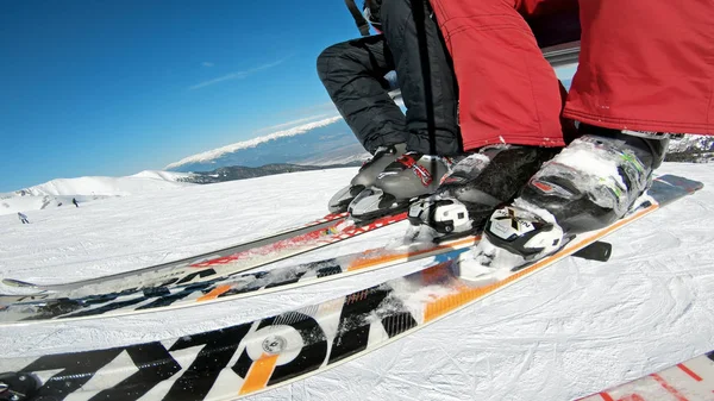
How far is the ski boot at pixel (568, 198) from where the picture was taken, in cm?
around 65.6 centimeters
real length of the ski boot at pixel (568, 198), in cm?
around 38.0 centimeters
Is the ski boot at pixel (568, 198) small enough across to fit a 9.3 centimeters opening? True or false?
false
